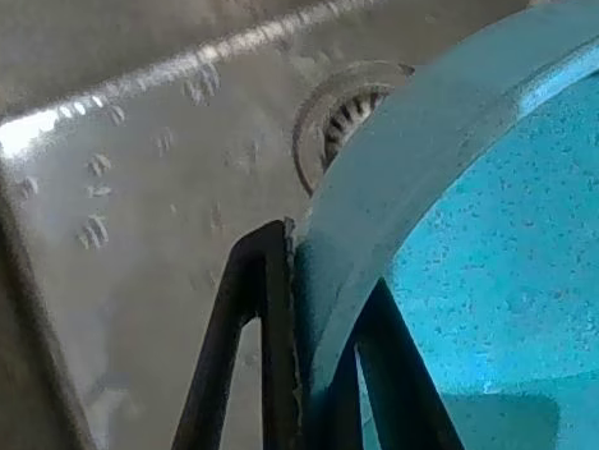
I need to know which is nearer the camera, the spot at pixel (554, 211) or the spot at pixel (78, 398). Reply in plain English.
=> Between the spot at pixel (554, 211) and the spot at pixel (78, 398), the one more in the foreground is the spot at pixel (554, 211).
Between the spot at pixel (510, 380) and the spot at pixel (516, 279), what's the distance? Reply in plain English.
=> The 3D distance between the spot at pixel (510, 380) and the spot at pixel (516, 279) comes to 23 millimetres.
The spot at pixel (482, 349) closer than 110 millimetres to the lens? Reply YES or NO.
=> NO
Estimate depth: the spot at pixel (464, 380). Reply in plain English.
=> The distance from the camera to the spot at pixel (464, 380) comes out to 170 millimetres.
Quick one: depth of the spot at pixel (510, 380)? Reply in plain English.
=> The spot at pixel (510, 380) appears at a camera distance of 174 millimetres.
